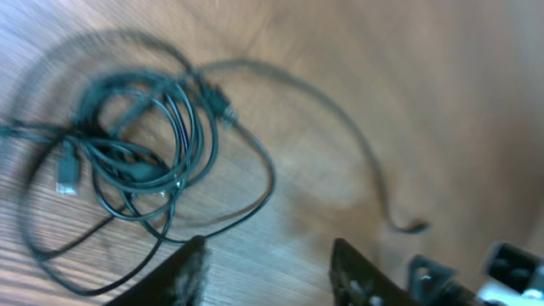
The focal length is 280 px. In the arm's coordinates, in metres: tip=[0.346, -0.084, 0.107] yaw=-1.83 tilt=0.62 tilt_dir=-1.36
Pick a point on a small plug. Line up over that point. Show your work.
Small plug: at (69, 165)
Where the gripper would land: (180, 175)
Offset right in the picture ≈ -0.063 m
Offset up in the picture ≈ 0.014 m
Picture right, in the arm's axes = (cos(yaw), sin(yaw)) = (cos(-1.83), sin(-1.83)) = (-0.256, -0.967)
Picture up, in the arm's axes = (-sin(yaw), cos(yaw)) = (0.967, -0.256)
Move = offset right × picture right + offset up × picture up = -0.063 × (-0.256, -0.967) + 0.014 × (0.967, -0.256) = (0.030, 0.057) m
New position = tip + move = (0.346, -0.084) + (0.030, 0.057) = (0.376, -0.027) m
Distance to move = √(0.030² + 0.057²) = 0.064 m
Lined up before moving (within 0.02 m)? 0.064 ≥ 0.02, so no
